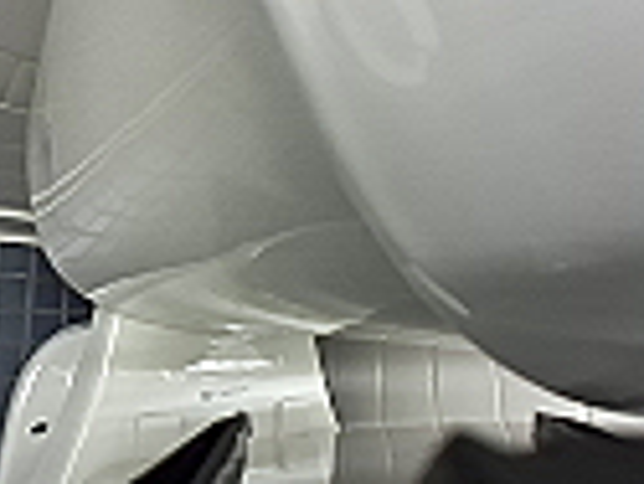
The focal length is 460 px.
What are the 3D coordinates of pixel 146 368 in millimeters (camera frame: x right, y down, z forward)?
(-153, 110, 394)

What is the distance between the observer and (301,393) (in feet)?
1.628

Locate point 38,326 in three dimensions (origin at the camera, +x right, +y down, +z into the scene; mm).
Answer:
(-445, 134, 701)

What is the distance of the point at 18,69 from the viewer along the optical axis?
342 mm

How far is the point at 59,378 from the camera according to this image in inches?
26.59

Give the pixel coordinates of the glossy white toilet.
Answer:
[548,193]

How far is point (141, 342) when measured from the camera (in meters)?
0.397

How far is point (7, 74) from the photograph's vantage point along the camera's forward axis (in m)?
0.347

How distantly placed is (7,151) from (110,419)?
30.4cm

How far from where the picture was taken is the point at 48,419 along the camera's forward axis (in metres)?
0.651

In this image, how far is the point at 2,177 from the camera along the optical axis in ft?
1.724

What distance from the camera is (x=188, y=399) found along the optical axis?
41.0 centimetres
